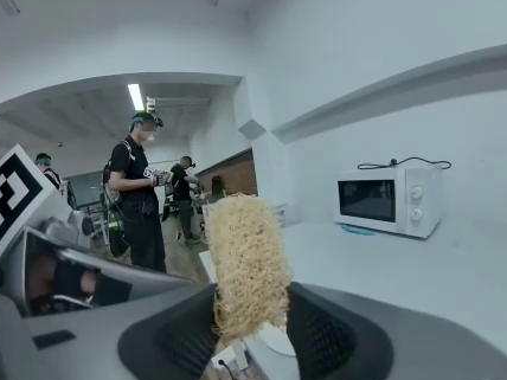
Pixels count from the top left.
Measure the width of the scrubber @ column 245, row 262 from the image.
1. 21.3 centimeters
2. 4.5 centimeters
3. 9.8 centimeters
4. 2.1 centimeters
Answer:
2. 4.5 centimeters
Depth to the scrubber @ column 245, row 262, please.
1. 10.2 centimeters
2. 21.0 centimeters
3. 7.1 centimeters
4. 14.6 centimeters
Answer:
1. 10.2 centimeters
